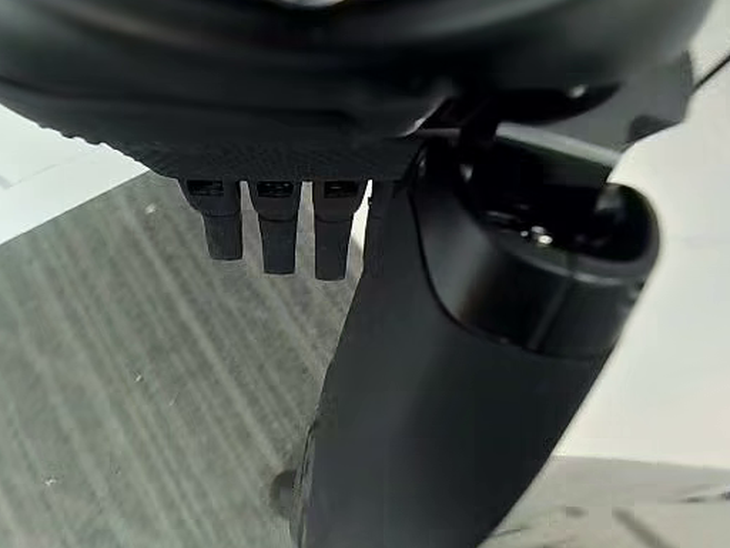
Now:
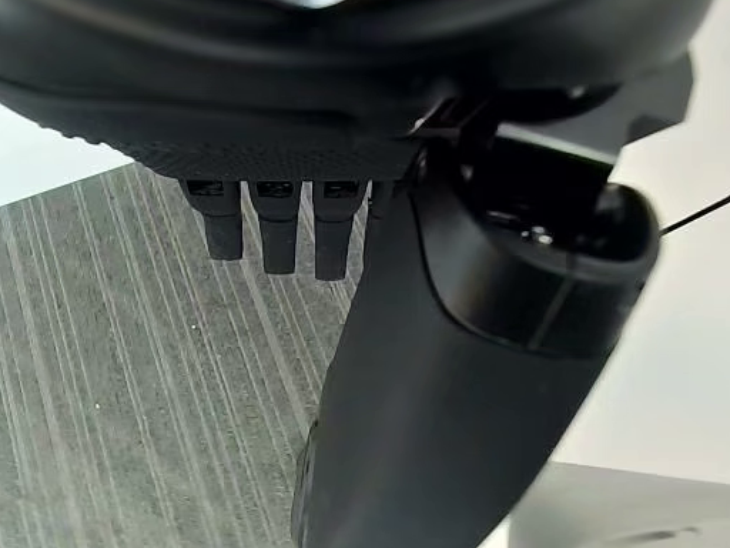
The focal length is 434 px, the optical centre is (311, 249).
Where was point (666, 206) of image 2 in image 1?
hidden
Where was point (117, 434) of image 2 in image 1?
[75, 508]
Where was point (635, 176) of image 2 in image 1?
hidden
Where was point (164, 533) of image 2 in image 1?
out of view
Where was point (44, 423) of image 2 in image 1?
out of view
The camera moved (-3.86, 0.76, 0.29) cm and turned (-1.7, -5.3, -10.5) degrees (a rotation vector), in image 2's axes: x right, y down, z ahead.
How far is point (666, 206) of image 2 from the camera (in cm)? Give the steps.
Same point in image 1: hidden, so can't triangulate
Estimated depth ≈ 26.6 cm
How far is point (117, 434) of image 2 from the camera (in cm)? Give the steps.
Same point in image 1: (75, 508)
Lens distortion: small
With the camera's turn undone = (75, 508) rotated by (1.7, 5.3, 10.5) degrees = (89, 439)
Shift in x = 89 − 117 = -28 px
Pixels from centre = 89 − 311 = -222 px
Depth = (focal length × move right − pixels from centre × move ahead) ÷ shift = (434 × (-3.86) − (-222) × 0.29) ÷ (-28) = (-1675.24 − (-64.38)) ÷ (-28) = -1610.86 ÷ (-28) = 57.5 cm
